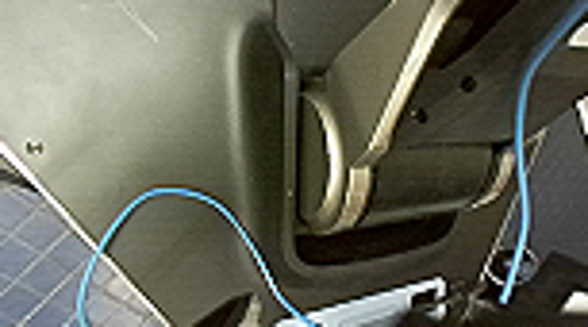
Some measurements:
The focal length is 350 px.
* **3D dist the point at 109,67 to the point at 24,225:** 386 mm.
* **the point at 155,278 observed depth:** 265 mm.
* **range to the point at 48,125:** 240 mm.
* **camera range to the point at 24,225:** 496 mm.
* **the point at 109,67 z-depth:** 254 mm.
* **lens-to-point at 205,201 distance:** 280 mm.
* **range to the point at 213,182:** 285 mm.
